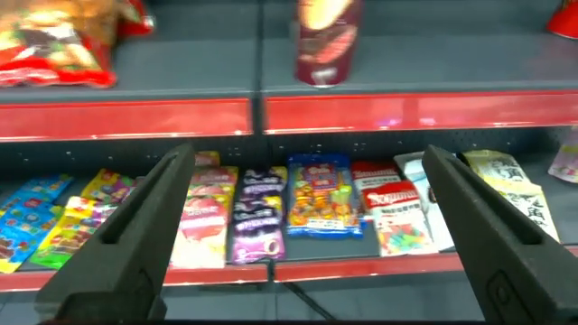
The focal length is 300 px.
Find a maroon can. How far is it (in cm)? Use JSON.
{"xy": [327, 41], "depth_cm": 29.0}
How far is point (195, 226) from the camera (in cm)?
65.1
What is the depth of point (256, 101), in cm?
32.8
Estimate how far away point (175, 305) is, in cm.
92.0
